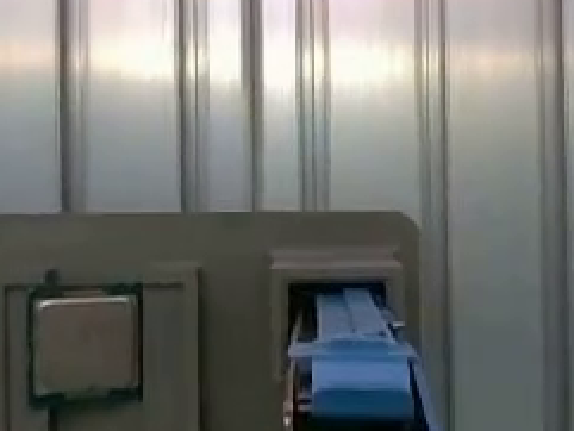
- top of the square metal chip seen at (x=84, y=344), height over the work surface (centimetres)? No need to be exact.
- 2 cm
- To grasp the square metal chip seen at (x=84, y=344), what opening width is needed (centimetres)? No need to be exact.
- 3 cm
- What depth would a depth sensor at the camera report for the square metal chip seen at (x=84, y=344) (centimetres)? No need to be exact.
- 29 cm
